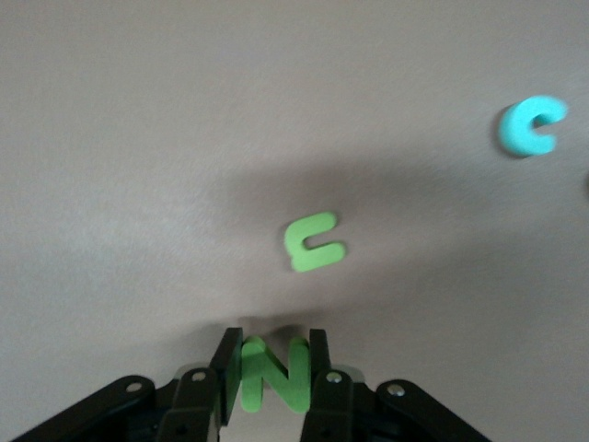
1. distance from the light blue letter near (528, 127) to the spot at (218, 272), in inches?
6 inches
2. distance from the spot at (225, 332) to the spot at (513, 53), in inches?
7 inches
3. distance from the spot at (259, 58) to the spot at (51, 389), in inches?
7 inches
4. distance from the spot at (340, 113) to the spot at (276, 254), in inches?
3 inches
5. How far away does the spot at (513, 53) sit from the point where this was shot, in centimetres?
16 centimetres
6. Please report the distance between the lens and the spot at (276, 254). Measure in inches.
7 inches
